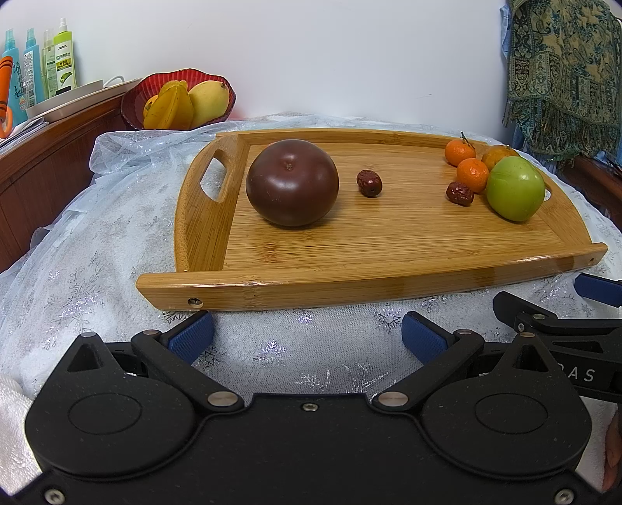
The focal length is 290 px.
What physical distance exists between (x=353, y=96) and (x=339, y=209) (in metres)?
0.510

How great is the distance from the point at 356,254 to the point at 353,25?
595mm

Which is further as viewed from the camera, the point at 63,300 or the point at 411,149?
the point at 411,149

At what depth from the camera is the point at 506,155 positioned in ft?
0.816

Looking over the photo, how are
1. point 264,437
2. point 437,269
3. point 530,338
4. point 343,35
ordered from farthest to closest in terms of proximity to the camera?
1. point 343,35
2. point 437,269
3. point 530,338
4. point 264,437

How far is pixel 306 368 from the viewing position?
13.4cm

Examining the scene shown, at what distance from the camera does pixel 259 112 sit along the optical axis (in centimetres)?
62.2

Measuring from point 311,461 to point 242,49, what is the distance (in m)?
0.692

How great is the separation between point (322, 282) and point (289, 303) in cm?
2.3

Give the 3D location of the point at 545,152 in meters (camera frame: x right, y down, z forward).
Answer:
(0.611, -0.239, 0.537)

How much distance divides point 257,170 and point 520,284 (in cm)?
20.5

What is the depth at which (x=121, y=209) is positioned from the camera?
248 mm

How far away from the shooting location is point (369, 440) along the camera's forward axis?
4.7cm

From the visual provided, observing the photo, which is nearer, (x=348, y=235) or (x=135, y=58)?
(x=348, y=235)

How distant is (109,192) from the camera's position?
275 millimetres

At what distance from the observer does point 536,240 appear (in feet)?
0.660

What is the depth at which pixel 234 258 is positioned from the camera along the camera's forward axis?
0.179 m

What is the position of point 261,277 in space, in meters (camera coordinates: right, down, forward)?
(-0.024, 0.017, 0.142)

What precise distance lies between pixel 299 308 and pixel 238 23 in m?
0.632

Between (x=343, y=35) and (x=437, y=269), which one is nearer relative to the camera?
(x=437, y=269)

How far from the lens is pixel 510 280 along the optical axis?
165mm

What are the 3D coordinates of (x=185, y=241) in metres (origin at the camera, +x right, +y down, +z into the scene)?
(-0.072, -0.001, 0.157)

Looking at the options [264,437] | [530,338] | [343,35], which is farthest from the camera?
[343,35]
